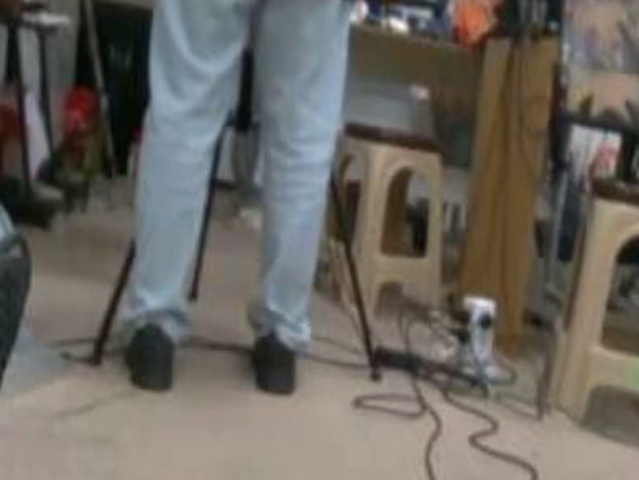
Is the spot at pixel <184, 184> more remote from the camera than the spot at pixel <513, 221>?
A. Yes
B. No
Answer:
B
Is the spot at pixel <610, 30> more remote from the camera than the spot at pixel <283, 163>?
A. No
B. Yes
Answer:
B
In the actual world, the spot at pixel <127, 367> is how far from the spot at pixel <513, 221>?
A. 5.1 metres
B. 3.1 metres
C. 1.2 metres
D. 1.9 metres
Answer:
C
So how far away from us is the spot at pixel <191, 18> in this picture?
A. 5.6 metres
B. 1.6 metres
C. 3.7 metres
D. 2.4 metres
Answer:
B
